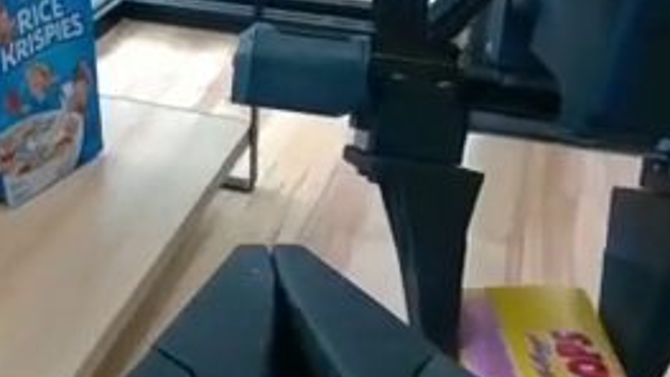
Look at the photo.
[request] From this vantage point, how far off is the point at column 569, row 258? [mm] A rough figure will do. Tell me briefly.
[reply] Close to 486 millimetres.
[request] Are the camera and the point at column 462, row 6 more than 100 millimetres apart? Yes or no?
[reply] yes
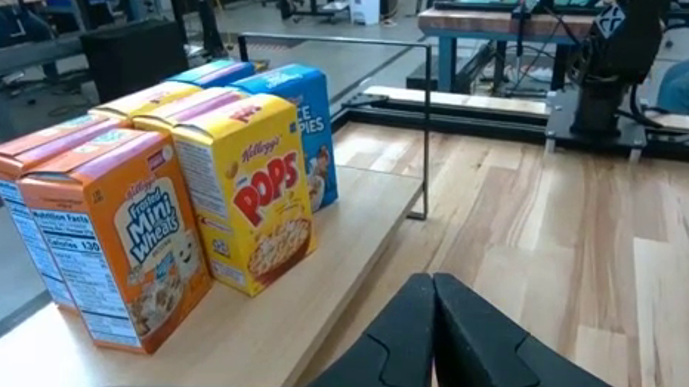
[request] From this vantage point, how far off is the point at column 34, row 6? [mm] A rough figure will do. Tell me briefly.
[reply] Close to 3642 millimetres.
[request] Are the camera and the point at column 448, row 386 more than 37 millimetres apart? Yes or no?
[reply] yes
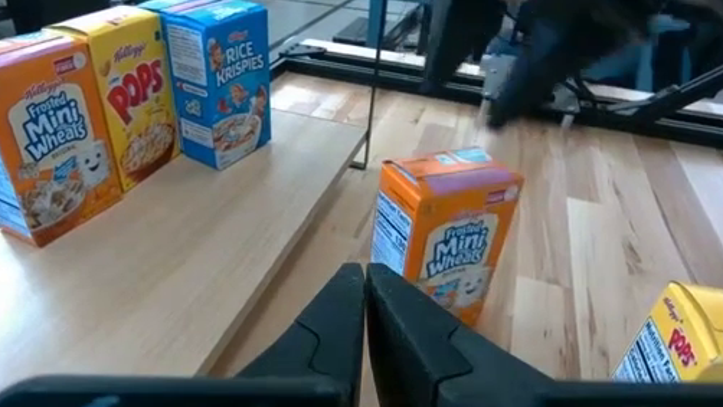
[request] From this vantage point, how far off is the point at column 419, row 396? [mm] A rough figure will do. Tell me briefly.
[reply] Close to 67 millimetres.
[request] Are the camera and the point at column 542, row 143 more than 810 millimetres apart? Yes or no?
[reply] no
